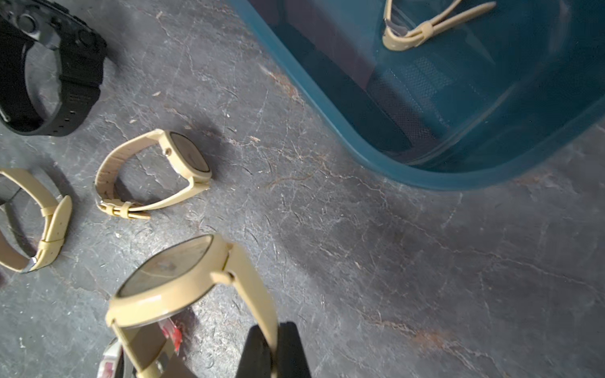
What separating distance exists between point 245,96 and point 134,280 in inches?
5.17

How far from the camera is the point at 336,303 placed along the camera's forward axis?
0.546 feet

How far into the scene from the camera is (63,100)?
0.152m

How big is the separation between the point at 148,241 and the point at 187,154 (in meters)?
0.068

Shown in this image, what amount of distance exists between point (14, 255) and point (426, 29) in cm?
29.6

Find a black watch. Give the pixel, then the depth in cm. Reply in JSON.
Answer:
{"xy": [44, 62], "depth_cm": 18.7}

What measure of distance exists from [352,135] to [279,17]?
0.381 ft

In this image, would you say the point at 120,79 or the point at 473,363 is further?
the point at 120,79

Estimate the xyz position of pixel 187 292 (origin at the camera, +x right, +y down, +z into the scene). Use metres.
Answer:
(-0.031, 0.026, 0.070)

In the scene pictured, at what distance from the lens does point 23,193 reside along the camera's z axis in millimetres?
178

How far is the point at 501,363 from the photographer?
16.2 cm

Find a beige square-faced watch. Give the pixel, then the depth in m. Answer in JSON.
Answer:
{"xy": [174, 280], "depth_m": 0.070}

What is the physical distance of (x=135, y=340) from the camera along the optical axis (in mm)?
80

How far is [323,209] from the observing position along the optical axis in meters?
0.171

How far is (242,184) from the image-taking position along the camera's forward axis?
0.174 m

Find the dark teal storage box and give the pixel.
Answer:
[453,175]

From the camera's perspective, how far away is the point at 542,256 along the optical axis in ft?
0.544

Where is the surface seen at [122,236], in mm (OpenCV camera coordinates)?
(-124, 30, 173)
